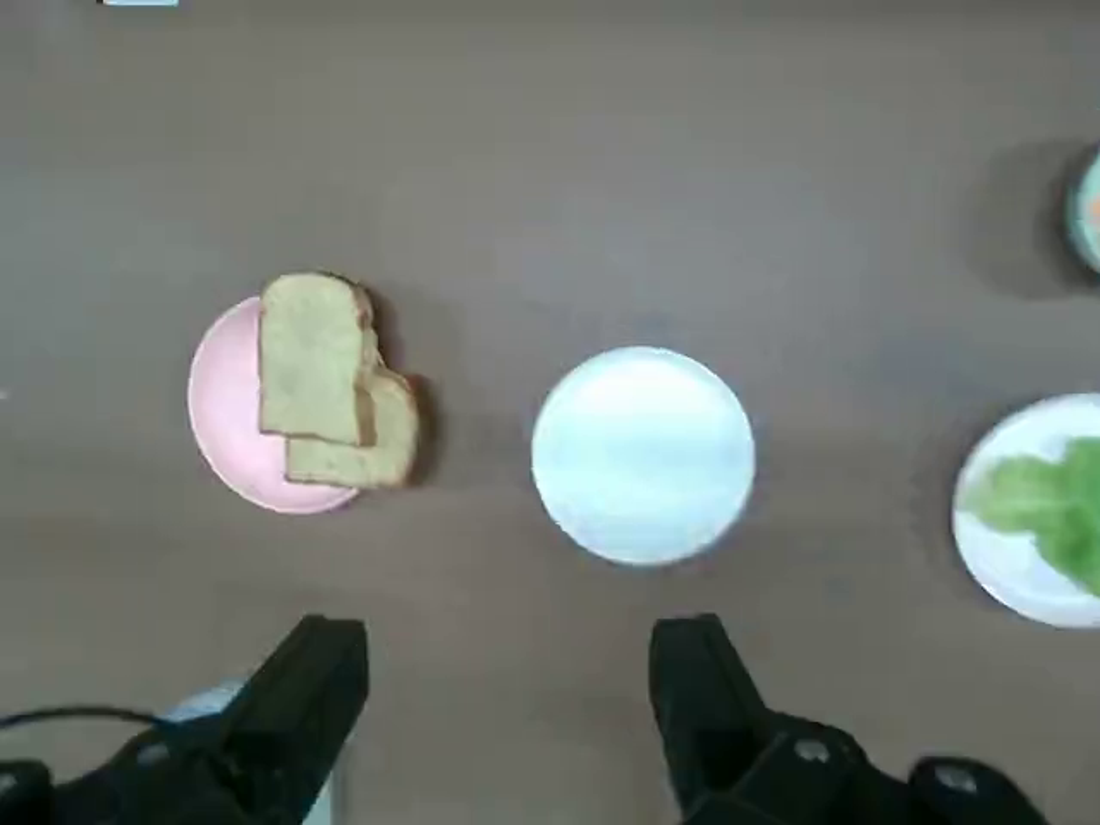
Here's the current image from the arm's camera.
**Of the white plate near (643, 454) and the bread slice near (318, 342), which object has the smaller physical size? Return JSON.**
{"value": "bread slice"}

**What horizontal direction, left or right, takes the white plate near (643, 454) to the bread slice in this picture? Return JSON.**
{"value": "left"}

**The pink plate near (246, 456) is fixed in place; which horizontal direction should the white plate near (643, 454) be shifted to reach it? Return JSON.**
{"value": "left"}

